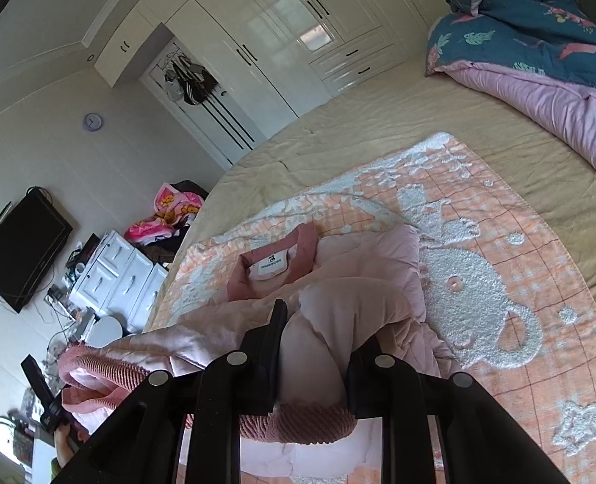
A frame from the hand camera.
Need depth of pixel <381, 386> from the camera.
0.2 ft.
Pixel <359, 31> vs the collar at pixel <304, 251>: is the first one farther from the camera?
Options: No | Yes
Yes
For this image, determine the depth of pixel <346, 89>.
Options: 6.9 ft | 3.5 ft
6.9 ft
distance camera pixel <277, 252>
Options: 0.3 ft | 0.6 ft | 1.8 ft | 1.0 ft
1.8 ft
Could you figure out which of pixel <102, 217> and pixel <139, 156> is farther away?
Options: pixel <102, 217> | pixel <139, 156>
pixel <139, 156>
